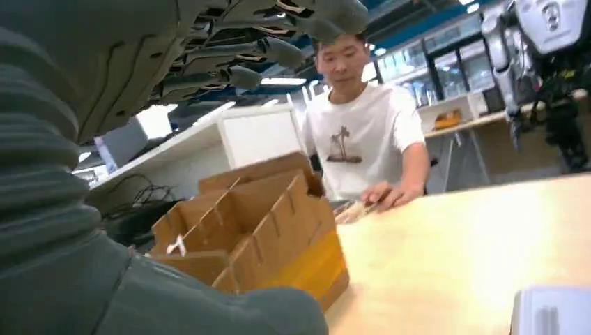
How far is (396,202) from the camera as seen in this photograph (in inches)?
21.56

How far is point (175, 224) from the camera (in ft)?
1.24

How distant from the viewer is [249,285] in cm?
21.0

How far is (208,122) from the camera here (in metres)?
0.57

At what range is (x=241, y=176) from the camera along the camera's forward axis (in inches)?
13.25

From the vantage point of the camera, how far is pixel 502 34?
158.5 cm
